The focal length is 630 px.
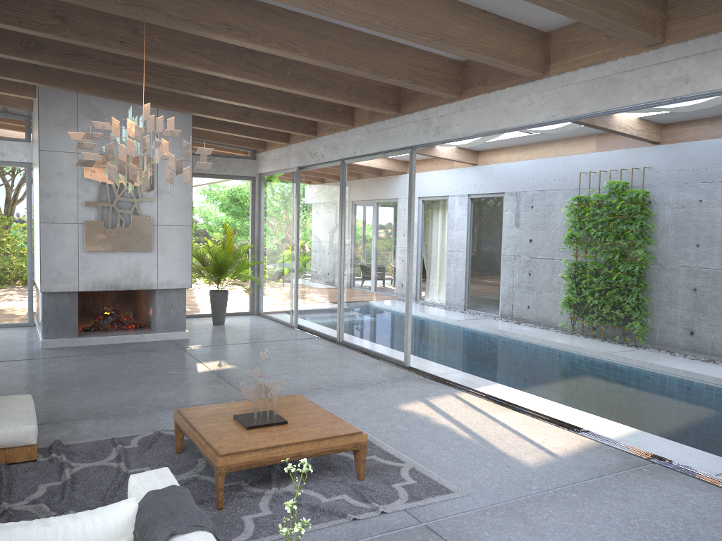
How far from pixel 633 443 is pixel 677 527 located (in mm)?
1528

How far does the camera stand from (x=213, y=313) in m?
10.8

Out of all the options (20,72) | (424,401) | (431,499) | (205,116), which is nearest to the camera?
(431,499)

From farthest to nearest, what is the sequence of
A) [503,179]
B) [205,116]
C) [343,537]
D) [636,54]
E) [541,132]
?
[503,179], [541,132], [205,116], [636,54], [343,537]

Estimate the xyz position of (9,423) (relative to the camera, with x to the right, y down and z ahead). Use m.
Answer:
(-2.50, 1.09, 4.45)

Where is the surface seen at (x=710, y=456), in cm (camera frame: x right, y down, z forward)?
(275, 147, 492)

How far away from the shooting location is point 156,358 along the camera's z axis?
26.4 ft

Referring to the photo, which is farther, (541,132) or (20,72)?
(541,132)

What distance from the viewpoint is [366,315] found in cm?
873

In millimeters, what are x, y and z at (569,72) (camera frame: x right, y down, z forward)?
(1782, -1698, 5348)

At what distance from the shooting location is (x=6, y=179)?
32.9 ft

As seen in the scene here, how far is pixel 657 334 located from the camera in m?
9.40

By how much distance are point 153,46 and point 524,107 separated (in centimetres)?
365

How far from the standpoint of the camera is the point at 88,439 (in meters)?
5.01

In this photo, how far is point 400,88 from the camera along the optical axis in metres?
7.60

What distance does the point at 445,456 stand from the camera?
4.79 meters

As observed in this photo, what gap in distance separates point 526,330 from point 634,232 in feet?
8.35

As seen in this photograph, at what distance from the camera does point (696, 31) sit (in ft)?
14.3

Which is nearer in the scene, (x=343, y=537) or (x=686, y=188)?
(x=343, y=537)

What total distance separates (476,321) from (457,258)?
2.08 m

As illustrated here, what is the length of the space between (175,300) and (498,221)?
6.48 meters

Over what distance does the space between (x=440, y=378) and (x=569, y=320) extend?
4488 mm

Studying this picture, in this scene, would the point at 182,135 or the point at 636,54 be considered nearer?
the point at 636,54
